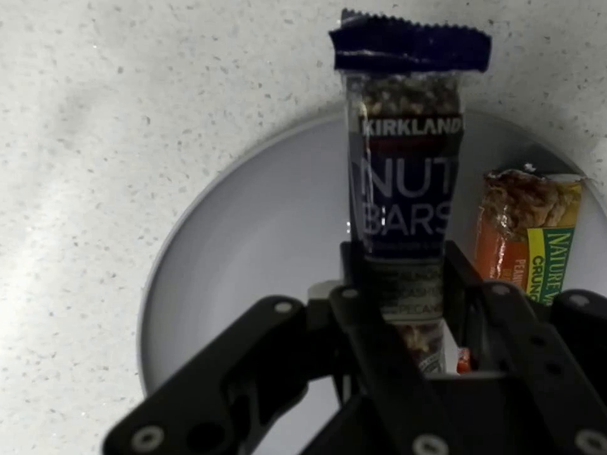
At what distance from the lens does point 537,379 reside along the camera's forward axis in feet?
0.277

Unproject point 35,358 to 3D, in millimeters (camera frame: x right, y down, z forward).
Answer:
(-143, 70, 251)

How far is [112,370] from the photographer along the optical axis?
0.258 m

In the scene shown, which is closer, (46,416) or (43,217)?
(43,217)

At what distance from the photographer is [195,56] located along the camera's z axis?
20.4cm

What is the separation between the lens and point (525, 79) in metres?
0.219

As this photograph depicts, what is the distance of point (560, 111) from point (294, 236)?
0.482 ft

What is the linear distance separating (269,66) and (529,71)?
12.4 cm

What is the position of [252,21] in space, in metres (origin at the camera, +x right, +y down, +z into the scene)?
(-0.022, -0.090, 0.201)

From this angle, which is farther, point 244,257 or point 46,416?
point 46,416

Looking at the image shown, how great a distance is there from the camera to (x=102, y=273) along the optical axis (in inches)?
9.34

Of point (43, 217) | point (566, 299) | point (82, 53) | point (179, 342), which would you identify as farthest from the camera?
point (179, 342)

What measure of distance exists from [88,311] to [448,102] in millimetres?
207

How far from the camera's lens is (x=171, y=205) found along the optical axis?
22.7cm

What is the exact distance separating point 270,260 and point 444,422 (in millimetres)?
172

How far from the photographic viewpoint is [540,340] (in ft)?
0.320

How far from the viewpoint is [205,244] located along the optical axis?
8.99 inches
